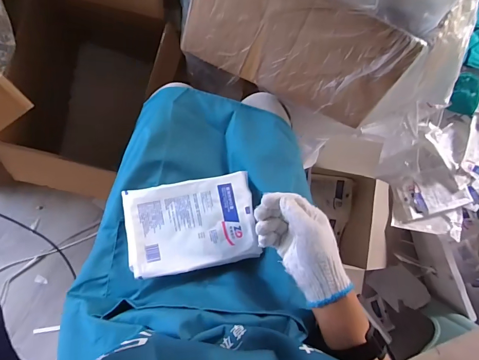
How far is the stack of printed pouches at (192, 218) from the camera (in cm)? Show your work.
Edge pixels: (126, 236), (253, 215)
Real size ≈ 19.3 cm
Size in pixels = sqrt((253 - 126)^2 + (236 - 215)^2) = 129 px
Focal length ≈ 320 px
Distance = focal length * real size / size in pixels = 320 * 19.3 / 129 = 47.9 cm
